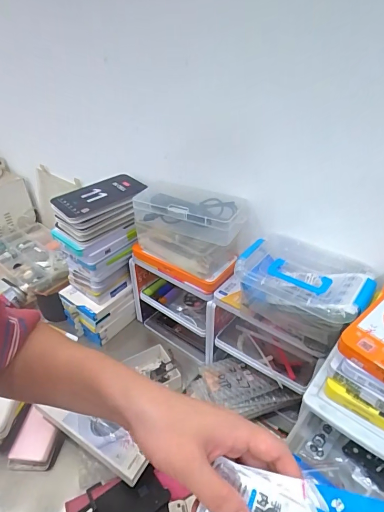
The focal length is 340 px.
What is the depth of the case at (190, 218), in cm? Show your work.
Endpoints: (133, 198), (242, 225)
True span ≈ 19.7 cm
Span in pixels = √((242 − 133)² + (225 − 198)²) = 112 px
Distance = focal length × true span / span in pixels = 340 × 19.7 / 112 = 59.8 cm
